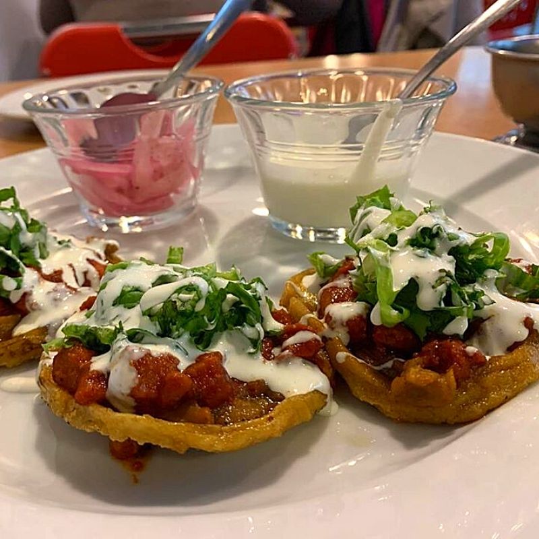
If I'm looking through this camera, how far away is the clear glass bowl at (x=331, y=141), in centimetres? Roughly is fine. 38 cm
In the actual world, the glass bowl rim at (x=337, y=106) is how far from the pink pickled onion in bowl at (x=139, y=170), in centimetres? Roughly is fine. 8 cm
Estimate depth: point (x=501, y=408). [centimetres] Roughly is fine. 29 cm
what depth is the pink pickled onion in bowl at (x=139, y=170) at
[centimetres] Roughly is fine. 40 cm
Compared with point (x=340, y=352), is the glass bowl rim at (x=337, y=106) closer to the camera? no
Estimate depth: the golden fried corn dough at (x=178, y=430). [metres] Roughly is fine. 0.27 m
